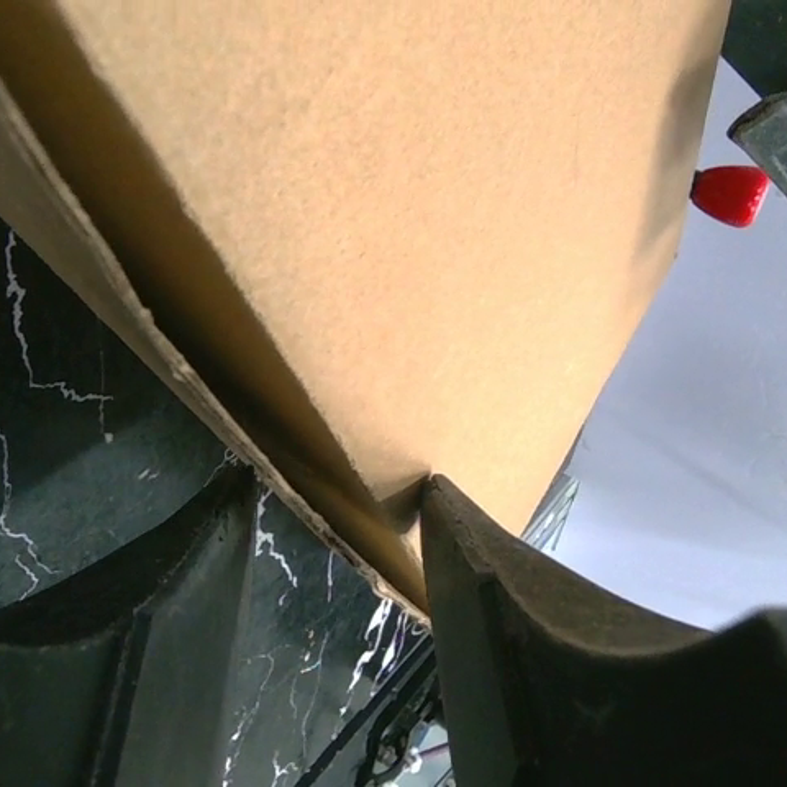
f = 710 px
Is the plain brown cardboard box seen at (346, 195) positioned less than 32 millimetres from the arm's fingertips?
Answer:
No
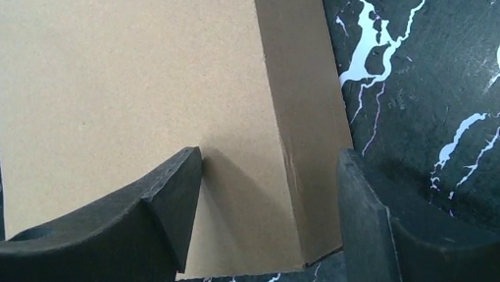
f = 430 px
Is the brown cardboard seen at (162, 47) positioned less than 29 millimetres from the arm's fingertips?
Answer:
No
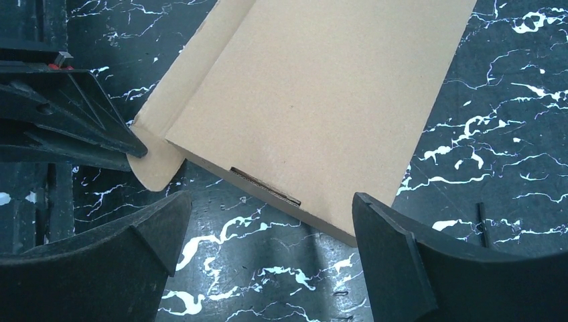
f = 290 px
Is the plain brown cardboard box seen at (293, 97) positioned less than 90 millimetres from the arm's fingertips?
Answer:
No
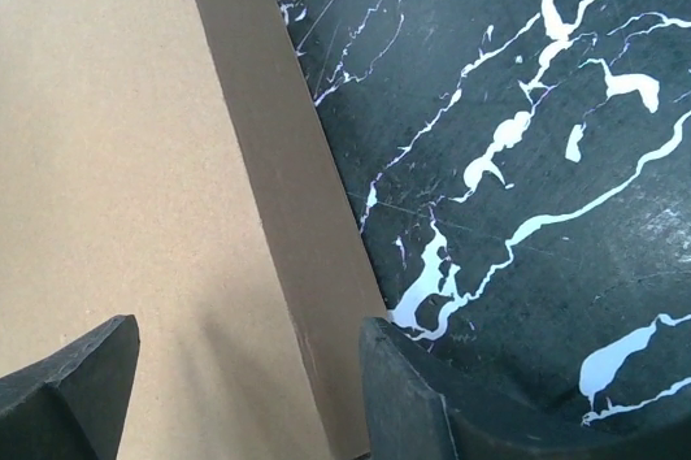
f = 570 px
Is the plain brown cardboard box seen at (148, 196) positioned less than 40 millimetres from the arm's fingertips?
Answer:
No
